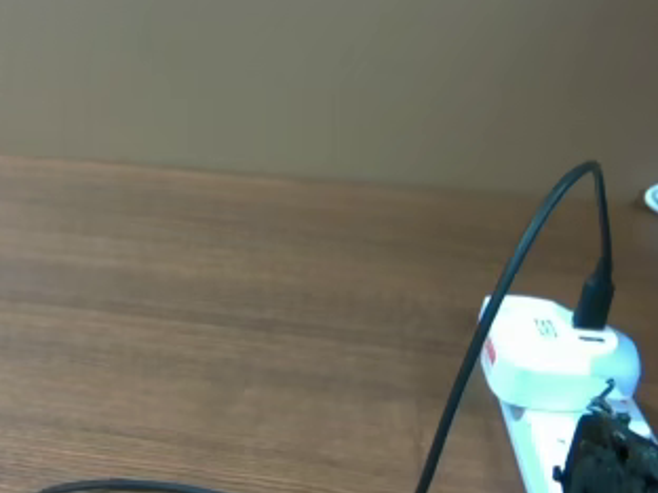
<question>what depth is the point at (178, 70) at
a: 0.585 metres b: 0.314 metres c: 1.089 metres d: 0.168 metres</question>
<answer>a</answer>
<question>From where the camera sits, does the point at (562, 376) lie nearer than the point at (391, 22)?
a: Yes b: No</question>
<answer>a</answer>
<question>Say the depth of the point at (650, 125).
a: 0.625 metres b: 1.182 metres c: 2.236 metres</question>
<answer>a</answer>
